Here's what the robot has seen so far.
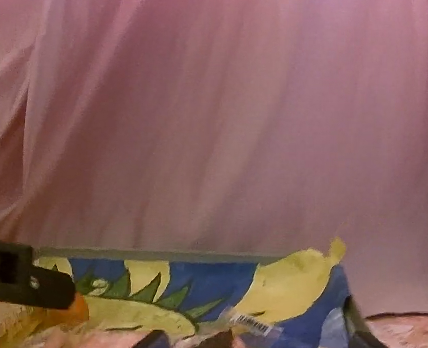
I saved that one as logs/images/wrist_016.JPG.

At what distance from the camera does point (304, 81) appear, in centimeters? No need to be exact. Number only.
42
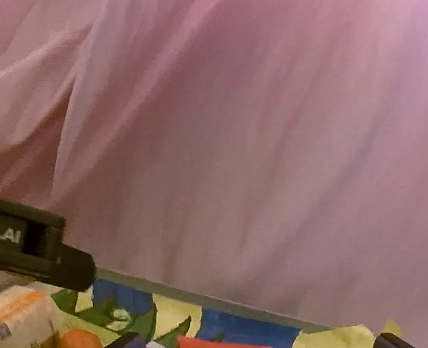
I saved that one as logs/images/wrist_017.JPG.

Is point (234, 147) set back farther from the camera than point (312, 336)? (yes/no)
Yes.
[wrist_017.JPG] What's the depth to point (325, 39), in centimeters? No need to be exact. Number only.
37
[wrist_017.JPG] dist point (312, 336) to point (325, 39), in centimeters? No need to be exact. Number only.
30
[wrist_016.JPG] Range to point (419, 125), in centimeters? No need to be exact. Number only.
46
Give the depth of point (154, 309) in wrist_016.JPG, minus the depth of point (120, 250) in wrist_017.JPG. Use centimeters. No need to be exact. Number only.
-9
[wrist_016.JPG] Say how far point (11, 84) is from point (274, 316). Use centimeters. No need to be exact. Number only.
41
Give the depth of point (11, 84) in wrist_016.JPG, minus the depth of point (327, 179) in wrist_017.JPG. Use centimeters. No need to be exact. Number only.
6
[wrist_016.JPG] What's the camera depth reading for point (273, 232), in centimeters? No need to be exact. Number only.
44
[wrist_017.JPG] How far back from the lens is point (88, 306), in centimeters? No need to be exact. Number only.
36
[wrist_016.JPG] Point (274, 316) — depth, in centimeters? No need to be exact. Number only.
32
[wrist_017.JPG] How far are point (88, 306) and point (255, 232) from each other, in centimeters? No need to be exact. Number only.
19
